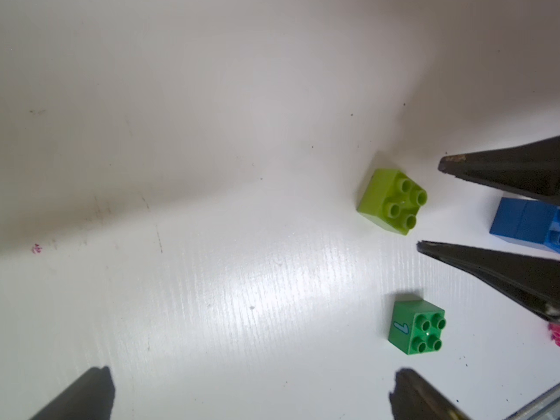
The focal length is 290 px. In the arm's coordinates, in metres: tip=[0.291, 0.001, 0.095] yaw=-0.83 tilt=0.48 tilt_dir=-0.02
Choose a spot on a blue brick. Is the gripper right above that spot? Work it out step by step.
Blue brick: at (537, 224)
Going straight down, the gripper lands at: (204, 290)
Offset right in the picture ≈ 0.254 m
Offset up in the picture ≈ 0.028 m
Picture right, in the arm's axes = (cos(yaw), sin(yaw)) = (cos(-0.83), sin(-0.83)) = (0.675, -0.738)
Picture up, in the arm's axes = (-sin(yaw), cos(yaw)) = (0.738, 0.675)
Move = offset right × picture right + offset up × picture up = 0.254 × (0.675, -0.738) + 0.028 × (0.738, 0.675) = (0.192, -0.169) m
Goal = tip + move = (0.291, 0.001) + (0.192, -0.169) = (0.483, -0.168) m
Distance to move = √(0.192² + (-0.169)²) = 0.256 m
Lined up (within 0.02 m)? 0.256 ≥ 0.02, so no
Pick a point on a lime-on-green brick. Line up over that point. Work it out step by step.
Lime-on-green brick: at (393, 199)
Going straight down, the gripper lands at: (204, 290)
Offset right in the picture ≈ 0.121 m
Offset up in the picture ≈ 0.049 m
Picture right, in the arm's axes = (cos(yaw), sin(yaw)) = (cos(-0.83), sin(-0.83)) = (0.675, -0.738)
Picture up, in the arm's axes = (-sin(yaw), cos(yaw)) = (0.738, 0.675)
Move = offset right × picture right + offset up × picture up = 0.121 × (0.675, -0.738) + 0.049 × (0.738, 0.675) = (0.118, -0.056) m
Goal = tip + move = (0.291, 0.001) + (0.118, -0.056) = (0.409, -0.055) m
Distance to move = √(0.118² + (-0.056)²) = 0.131 m
Lined up already (within 0.02 m)? 0.131 ≥ 0.02, so no
